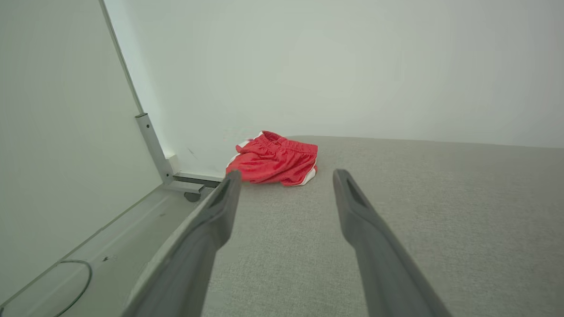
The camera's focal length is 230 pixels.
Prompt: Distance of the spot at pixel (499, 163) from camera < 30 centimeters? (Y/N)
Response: N

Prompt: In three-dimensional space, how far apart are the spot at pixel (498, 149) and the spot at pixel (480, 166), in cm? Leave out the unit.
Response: 10

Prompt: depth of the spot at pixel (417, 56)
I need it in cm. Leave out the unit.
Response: 59

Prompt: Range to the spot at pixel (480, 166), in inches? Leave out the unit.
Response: 15

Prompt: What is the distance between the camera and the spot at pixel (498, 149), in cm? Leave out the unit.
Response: 43

